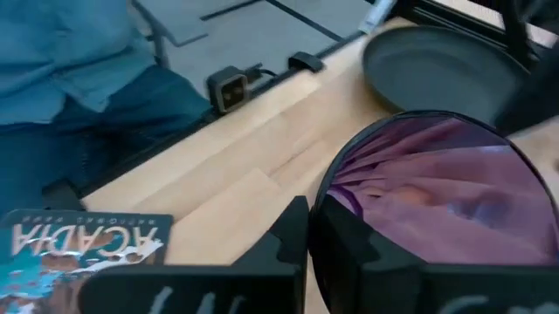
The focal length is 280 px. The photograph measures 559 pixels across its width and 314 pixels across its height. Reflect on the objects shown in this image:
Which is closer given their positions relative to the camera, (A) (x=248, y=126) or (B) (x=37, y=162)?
(A) (x=248, y=126)

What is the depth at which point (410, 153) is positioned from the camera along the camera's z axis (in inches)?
5.05

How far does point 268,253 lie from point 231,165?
0.289m

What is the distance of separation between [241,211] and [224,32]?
1722mm

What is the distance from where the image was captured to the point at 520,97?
0.129 meters

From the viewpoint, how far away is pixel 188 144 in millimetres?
365

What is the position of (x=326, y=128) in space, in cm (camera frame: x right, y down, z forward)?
(6.2, -4.2, 38.6)

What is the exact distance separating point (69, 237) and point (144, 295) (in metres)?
0.314

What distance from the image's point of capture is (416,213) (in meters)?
0.127

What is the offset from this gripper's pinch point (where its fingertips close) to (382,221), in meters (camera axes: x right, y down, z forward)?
(0.034, 0.009, 0.016)

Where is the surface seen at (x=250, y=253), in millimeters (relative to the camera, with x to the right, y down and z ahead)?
(-7, 21, 63)

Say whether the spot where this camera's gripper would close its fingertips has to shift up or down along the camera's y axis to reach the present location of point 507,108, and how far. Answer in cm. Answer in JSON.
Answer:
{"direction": "up", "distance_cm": 4.2}

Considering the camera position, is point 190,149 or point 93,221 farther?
point 190,149

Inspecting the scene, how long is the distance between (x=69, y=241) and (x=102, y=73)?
0.369 m

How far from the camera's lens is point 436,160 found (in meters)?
0.127

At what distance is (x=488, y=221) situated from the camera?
12.1 centimetres

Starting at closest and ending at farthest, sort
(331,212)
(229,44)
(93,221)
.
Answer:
(331,212)
(93,221)
(229,44)

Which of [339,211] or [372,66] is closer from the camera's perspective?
[339,211]

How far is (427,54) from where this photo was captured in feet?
1.598

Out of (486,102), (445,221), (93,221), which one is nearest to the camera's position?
(445,221)

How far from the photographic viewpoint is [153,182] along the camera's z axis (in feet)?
1.080

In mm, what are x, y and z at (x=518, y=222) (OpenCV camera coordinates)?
(99, 27, 117)

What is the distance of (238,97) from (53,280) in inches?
11.00

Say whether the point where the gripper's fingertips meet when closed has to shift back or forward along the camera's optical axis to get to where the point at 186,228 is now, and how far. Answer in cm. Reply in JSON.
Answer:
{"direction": "forward", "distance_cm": 18.7}

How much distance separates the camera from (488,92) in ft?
1.410

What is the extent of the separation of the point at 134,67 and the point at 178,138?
291mm

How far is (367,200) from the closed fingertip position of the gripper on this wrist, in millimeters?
34
